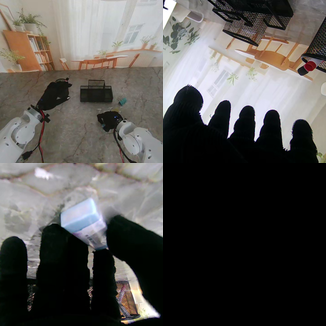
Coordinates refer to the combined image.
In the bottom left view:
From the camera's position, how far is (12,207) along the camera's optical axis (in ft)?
0.211

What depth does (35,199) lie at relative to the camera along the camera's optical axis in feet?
0.201

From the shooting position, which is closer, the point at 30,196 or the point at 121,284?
the point at 30,196

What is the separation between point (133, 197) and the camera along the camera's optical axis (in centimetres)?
7.1

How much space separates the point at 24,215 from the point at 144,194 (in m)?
0.069

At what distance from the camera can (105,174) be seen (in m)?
0.056

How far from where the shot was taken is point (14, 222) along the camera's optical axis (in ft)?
0.245

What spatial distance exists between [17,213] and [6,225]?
0.015m

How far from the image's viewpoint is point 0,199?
0.191 ft

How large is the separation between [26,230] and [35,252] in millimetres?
38

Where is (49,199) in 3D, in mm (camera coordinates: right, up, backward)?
(-17, 23, -63)

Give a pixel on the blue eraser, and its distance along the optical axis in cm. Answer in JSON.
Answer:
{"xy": [83, 221], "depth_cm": 7.1}

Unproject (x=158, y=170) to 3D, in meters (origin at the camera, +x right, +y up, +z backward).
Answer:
(0.035, 0.034, -0.058)

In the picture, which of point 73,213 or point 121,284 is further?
point 121,284

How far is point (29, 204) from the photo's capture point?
64mm

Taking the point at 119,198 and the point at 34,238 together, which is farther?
the point at 34,238

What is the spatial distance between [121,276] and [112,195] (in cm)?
25.9

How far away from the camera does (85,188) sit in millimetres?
61
